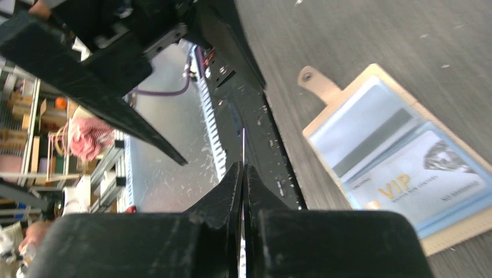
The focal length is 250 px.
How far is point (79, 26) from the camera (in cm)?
15.4
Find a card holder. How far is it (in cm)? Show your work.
Location: (404, 169)
Edges: (349, 202), (429, 112)
Size in the image = sqrt((429 - 349)^2 + (202 - 112)^2) = 120 px
True size: about 10.4 cm
Depth = focal length * true size / size in the image = 250 * 10.4 / 120 = 21.7 cm
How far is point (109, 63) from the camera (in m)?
0.17
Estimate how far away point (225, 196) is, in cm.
9.1
